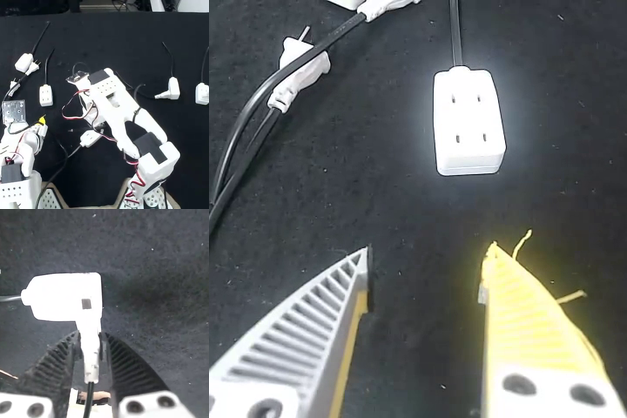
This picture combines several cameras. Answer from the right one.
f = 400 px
> Ranking the surface at (409,191) and the surface at (479,332) by distance from the camera, which comes out farther?
surface at (409,191)
> How far away does the white outlet socket @ (469,122) sit from the point where this was shot? Measure in centimetres. Just the number.
17.6
> How far back from the lens is the loose two-prong plug @ (301,69)? Measure in centimetres. Just the number.
19.2
> closer to camera: the surface at (285,233) or the surface at (330,23)?
surface at (285,233)
